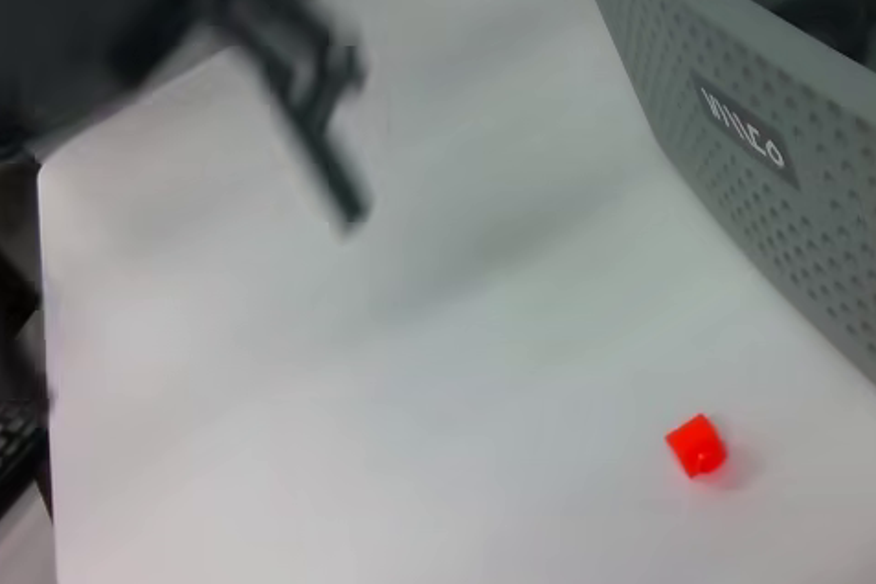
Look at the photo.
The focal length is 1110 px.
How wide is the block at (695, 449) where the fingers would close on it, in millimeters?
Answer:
16 mm
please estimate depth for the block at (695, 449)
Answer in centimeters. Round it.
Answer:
36 cm
